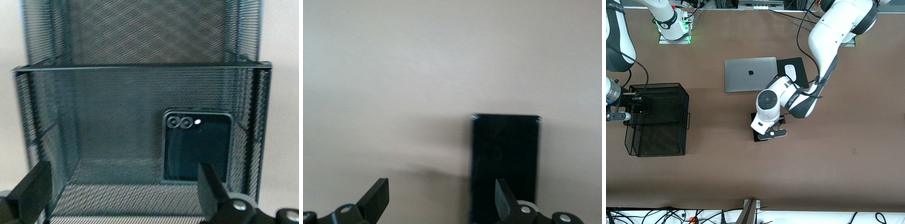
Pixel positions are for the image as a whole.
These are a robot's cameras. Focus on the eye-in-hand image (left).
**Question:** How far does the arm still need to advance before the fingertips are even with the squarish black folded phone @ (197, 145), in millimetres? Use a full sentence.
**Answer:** For the fingertips to be even with the squarish black folded phone @ (197, 145), the arm must advance 99mm.

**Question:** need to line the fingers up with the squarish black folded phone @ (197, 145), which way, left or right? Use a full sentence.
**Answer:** In the photo, the squarish black folded phone @ (197, 145) is found to the right of the gripper.

